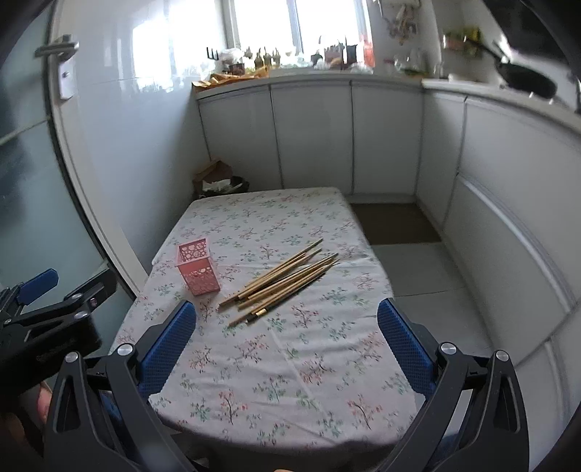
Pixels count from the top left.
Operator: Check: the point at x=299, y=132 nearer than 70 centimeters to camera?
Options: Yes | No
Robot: No
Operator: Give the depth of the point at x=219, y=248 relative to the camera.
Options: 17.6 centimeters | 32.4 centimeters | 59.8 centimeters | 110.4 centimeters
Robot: 59.8 centimeters
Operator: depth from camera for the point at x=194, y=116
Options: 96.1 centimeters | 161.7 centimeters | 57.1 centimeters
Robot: 96.1 centimeters
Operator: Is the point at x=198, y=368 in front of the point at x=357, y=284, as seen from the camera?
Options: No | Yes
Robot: Yes
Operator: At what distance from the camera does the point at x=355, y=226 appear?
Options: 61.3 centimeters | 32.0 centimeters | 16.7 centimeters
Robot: 61.3 centimeters
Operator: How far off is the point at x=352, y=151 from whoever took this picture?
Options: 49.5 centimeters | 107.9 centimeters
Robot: 107.9 centimeters
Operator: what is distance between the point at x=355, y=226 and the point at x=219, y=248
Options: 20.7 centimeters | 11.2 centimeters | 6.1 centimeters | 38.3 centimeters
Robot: 38.3 centimeters
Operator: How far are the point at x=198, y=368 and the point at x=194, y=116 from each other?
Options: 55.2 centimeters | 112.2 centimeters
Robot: 112.2 centimeters
